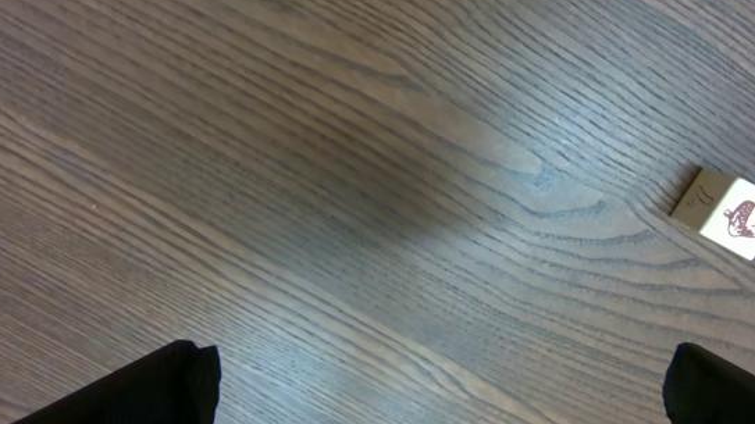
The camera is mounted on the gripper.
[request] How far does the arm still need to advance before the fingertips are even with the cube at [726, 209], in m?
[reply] Around 0.114 meters to go.
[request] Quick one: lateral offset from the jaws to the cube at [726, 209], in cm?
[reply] Probably 13.9 centimeters right.
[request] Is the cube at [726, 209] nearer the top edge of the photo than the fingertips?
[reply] Yes.
